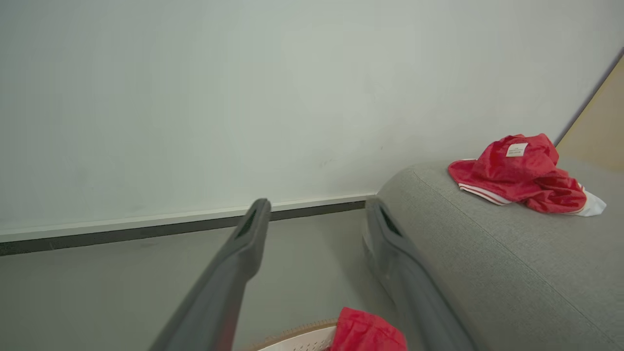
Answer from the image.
Tell me the distance from the camera to the spot at pixel x=132, y=214.
1: 0.56 metres 2: 0.10 metres 3: 0.31 metres 4: 0.18 metres

1

How far is the spot at pixel x=123, y=321 from me, looking through this camera?
1: 0.09 metres 2: 0.20 metres 3: 0.04 metres 4: 0.44 metres

4

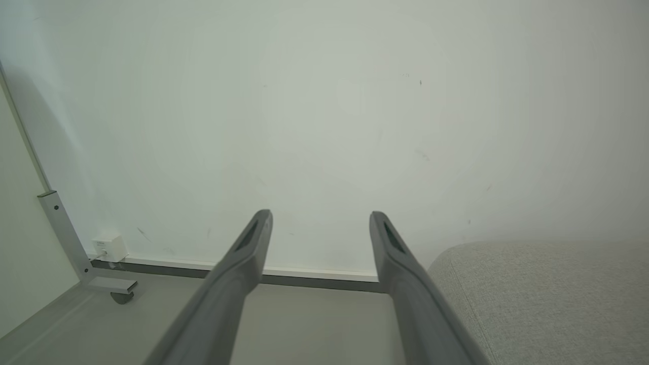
Tell me the distance from the camera to the spot at pixel x=357, y=104.
1: 0.33 metres 2: 0.19 metres 3: 0.57 metres 4: 0.98 metres

3

How far is the spot at pixel x=585, y=117 from me, looking through this camera?
1: 1.32 metres 2: 0.81 metres 3: 0.50 metres 4: 2.14 metres

3

